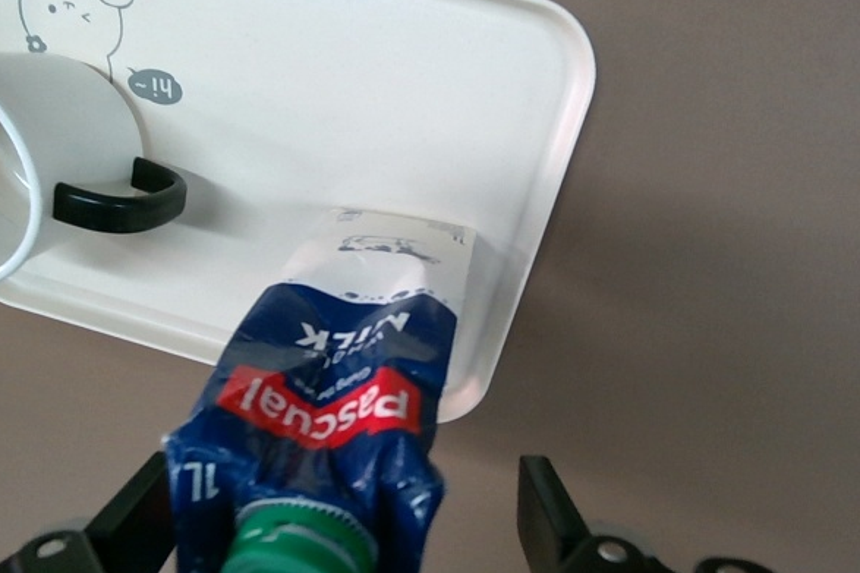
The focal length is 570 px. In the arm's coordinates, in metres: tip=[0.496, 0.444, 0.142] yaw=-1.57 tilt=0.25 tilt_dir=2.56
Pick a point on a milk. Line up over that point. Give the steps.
Milk: pixel (324, 422)
Spot straight below the gripper: (408, 291)
Gap right in the image ≈ -0.004 m
Gap up in the image ≈ 0.027 m (as if seen from straight overhead; perspective puts the point's pixel below the landing spot)
Image right, in the arm's axes = (cos(yaw), sin(yaw)) = (cos(-1.57), sin(-1.57)) = (0.001, -1.000)
Image up, in the arm's axes = (-sin(yaw), cos(yaw)) = (1.000, 0.001)
Move = gap right · image right + gap up · image up = -0.004 · (0.001, -1.000) + 0.027 · (1.000, 0.001) = (0.027, 0.004) m
New position = tip + move = (0.496, 0.444) + (0.027, 0.004) = (0.523, 0.448) m
Distance to move = √(0.027² + 0.004²) = 0.027 m
Lined up before moving (within 0.02 m)? 0.027 ≥ 0.02, so no
